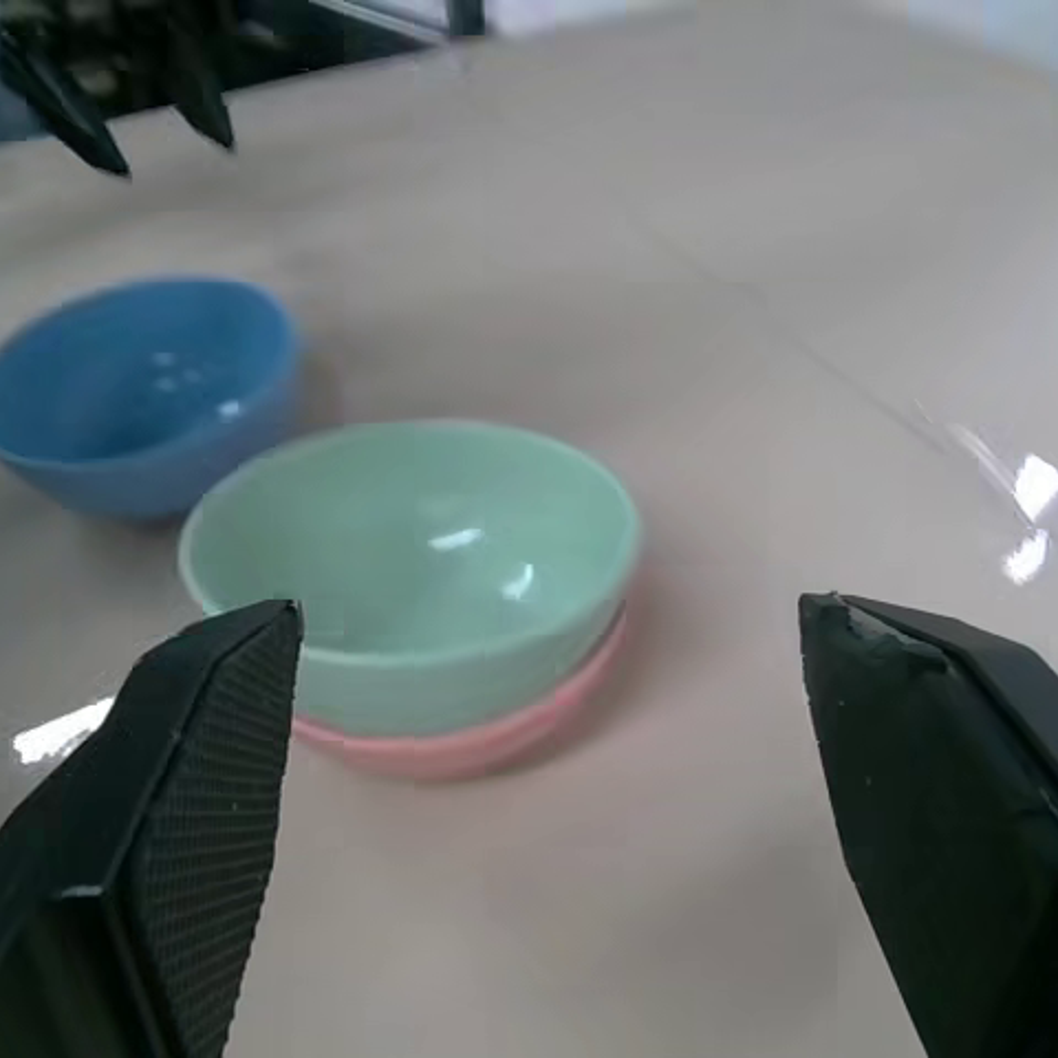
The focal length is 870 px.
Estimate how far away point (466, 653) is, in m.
0.22
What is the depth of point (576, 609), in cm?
23.2
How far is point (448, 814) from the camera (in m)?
0.26
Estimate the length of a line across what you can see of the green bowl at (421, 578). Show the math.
Real size ≈ 12.6 cm
Endpoints: (184, 578), (629, 578)
Apparent size = 629 - 184 = 445 px
